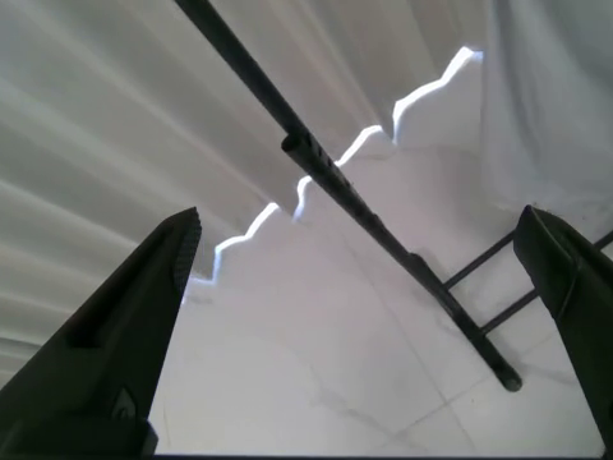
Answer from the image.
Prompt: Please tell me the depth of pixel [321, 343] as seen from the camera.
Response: 116.5 centimeters

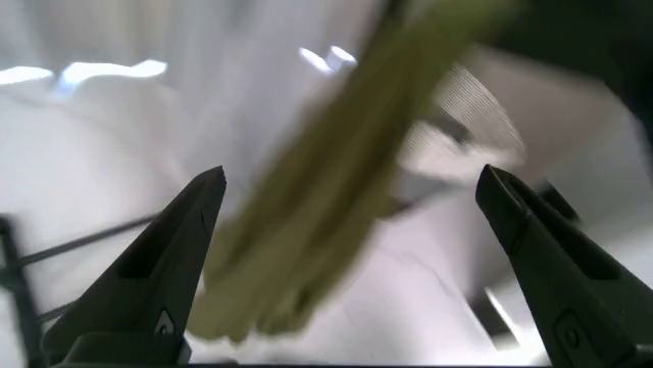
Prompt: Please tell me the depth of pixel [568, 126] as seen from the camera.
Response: 126.9 centimeters

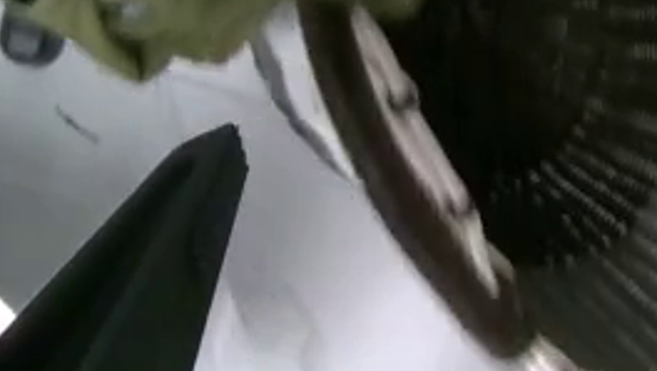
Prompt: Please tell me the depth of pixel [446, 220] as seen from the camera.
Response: 18.9 centimeters

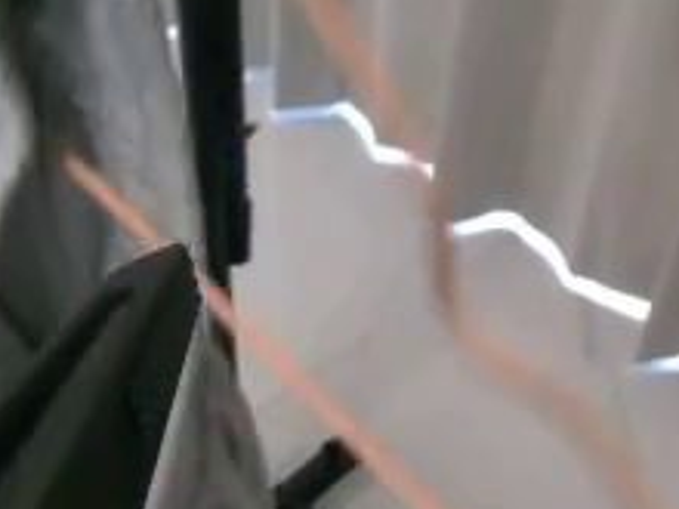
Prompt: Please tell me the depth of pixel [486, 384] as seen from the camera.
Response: 139.1 centimeters

